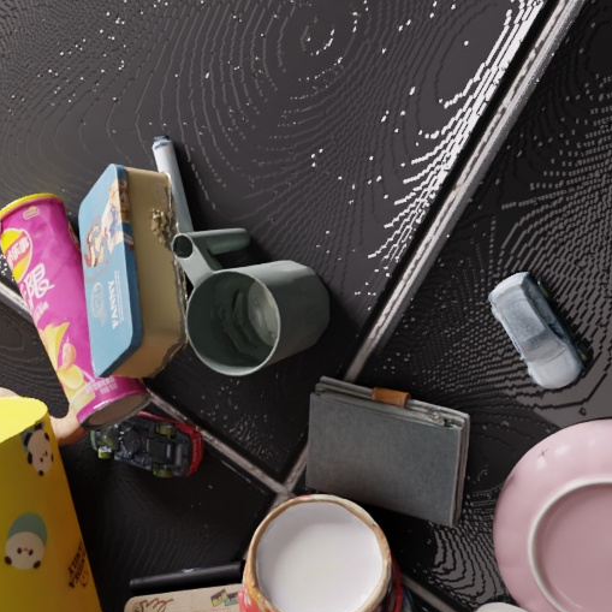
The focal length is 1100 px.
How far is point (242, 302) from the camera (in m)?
0.853
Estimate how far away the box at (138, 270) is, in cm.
92.7
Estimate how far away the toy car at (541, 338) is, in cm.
81.5
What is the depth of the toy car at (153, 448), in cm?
101.9
